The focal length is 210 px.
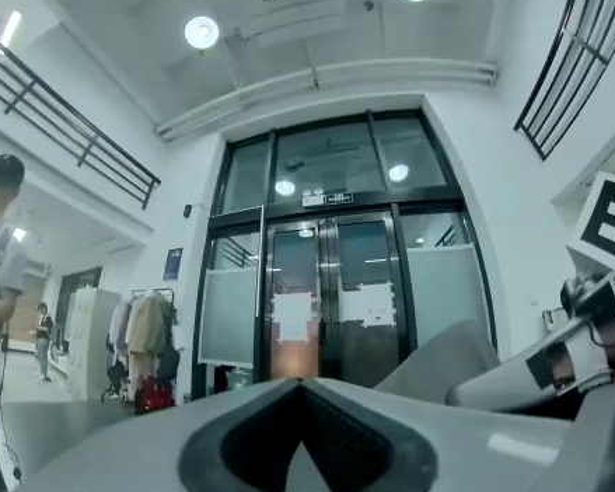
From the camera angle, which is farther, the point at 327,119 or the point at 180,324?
the point at 327,119

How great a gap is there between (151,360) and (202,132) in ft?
13.145

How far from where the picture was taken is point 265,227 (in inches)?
107.41

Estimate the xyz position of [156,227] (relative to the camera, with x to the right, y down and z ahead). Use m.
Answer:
(-2.401, -0.350, 2.931)

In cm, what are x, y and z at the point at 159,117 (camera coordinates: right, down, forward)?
(-287.9, -266.9, 339.0)

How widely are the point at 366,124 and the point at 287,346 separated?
3.549 m

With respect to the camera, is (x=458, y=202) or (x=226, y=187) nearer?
(x=458, y=202)

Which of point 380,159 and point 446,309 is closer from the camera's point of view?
point 446,309

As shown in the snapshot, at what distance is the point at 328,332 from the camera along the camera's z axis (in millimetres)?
2075

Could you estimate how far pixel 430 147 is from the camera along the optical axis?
9.434 ft

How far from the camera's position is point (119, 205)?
2.347 meters

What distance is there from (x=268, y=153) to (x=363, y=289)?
2.598 metres

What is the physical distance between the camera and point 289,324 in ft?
7.223

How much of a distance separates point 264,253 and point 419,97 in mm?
3482

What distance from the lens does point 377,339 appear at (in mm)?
1939

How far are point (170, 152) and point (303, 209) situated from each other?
10.854 feet

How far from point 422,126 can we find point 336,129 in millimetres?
1399

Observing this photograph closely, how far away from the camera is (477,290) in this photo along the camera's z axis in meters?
1.926

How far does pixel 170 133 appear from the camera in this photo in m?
3.545

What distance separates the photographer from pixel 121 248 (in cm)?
300.7

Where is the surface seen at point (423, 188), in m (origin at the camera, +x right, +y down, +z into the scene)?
(1.419, -0.728, 2.423)
